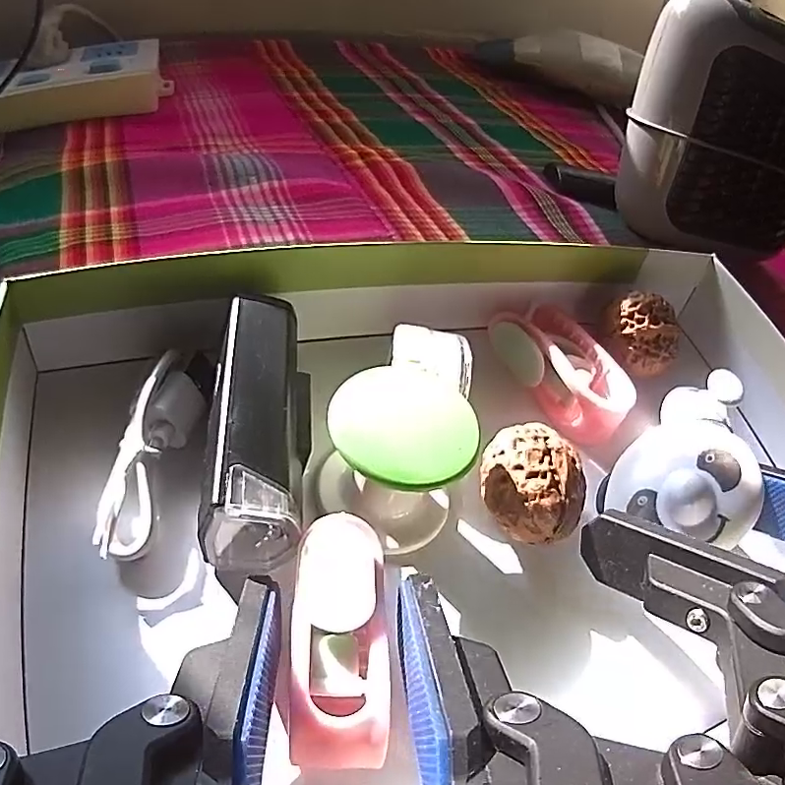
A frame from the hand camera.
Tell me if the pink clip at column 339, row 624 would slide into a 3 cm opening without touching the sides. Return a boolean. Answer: true
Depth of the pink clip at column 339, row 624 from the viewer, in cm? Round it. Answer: 11
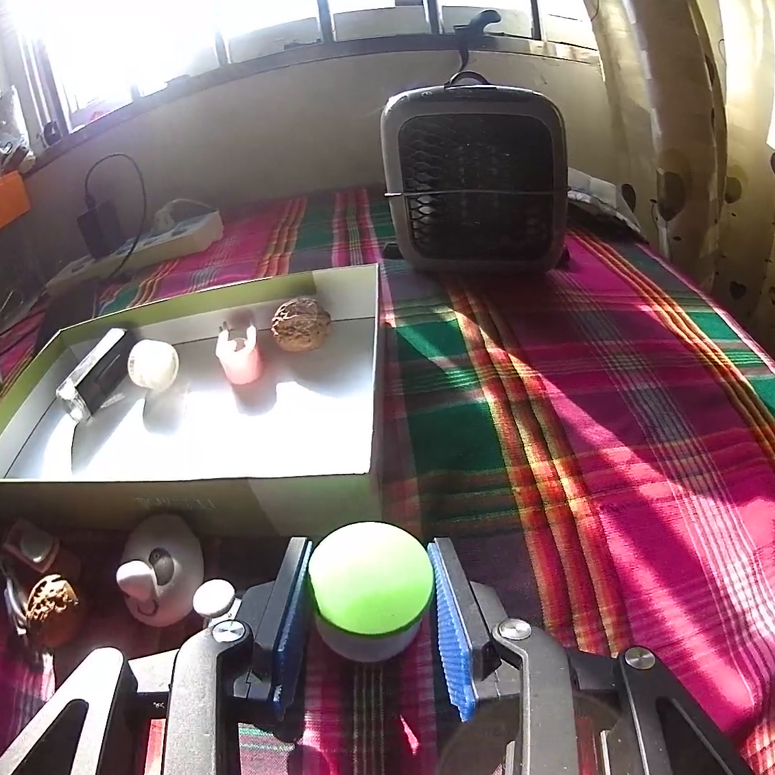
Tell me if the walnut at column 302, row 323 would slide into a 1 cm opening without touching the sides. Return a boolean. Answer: false
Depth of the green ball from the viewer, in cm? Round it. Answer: 11
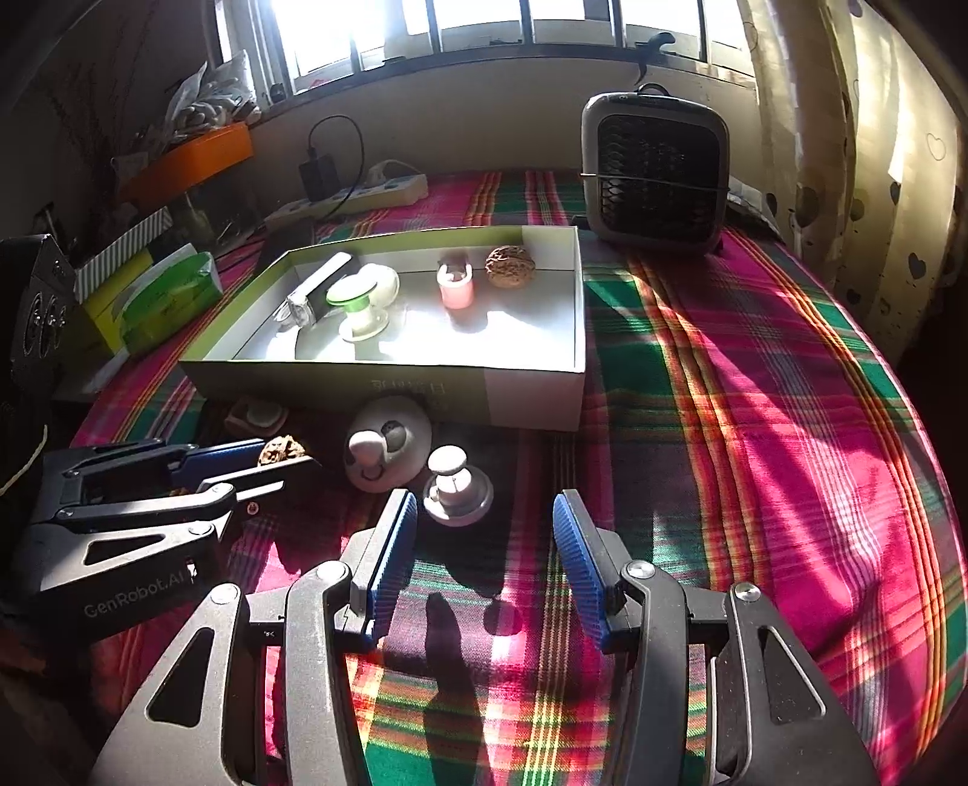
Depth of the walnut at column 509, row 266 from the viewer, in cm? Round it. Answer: 22
